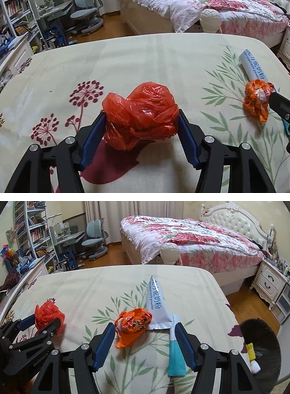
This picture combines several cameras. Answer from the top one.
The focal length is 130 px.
How long is it, the red bag at (142, 114)? I need it in inches. Reply in plain English. Answer: About 2.4 inches, I think.
Give your best guess for how wide the red bag at (142, 114) is. I need it in inches. Reply in plain English. Answer: My estimate is 1.6 inches.
The red bag at (142, 114) — depth? I need it in inches. Reply in plain English. Answer: Its depth is about 3.7 inches.
